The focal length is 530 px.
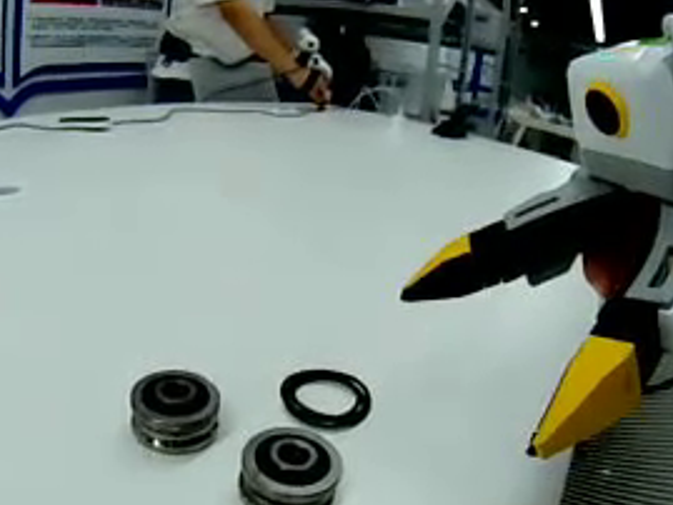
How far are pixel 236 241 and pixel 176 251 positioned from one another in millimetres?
62

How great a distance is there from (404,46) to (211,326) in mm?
2984

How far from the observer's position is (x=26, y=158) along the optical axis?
2.239 ft

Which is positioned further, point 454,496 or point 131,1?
point 131,1

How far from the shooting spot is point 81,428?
218 mm

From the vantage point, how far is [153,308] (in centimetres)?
33.8

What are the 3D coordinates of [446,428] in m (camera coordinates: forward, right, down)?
(0.273, 0.062, 0.093)

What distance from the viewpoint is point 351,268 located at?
462 millimetres

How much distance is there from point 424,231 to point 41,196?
17.37 inches

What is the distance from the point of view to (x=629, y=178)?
22.6 cm

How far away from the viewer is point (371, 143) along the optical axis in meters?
1.203

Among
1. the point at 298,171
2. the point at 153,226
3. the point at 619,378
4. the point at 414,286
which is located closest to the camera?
the point at 619,378

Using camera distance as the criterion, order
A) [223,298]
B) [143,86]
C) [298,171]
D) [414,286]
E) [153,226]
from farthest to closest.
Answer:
[143,86]
[298,171]
[153,226]
[223,298]
[414,286]

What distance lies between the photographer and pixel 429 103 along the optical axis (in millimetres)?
2593

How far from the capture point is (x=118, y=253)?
1.359 ft

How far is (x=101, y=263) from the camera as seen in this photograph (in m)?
0.389

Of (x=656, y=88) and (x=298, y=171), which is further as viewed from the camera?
(x=298, y=171)

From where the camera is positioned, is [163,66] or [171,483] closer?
[171,483]

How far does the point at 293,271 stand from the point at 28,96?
235.6 cm

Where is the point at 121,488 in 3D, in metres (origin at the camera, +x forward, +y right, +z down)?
(0.190, -0.086, 0.098)

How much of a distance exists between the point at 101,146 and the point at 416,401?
2.375ft

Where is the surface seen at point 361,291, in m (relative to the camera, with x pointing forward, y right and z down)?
(0.422, 0.020, 0.031)

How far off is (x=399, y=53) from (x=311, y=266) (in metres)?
2.830
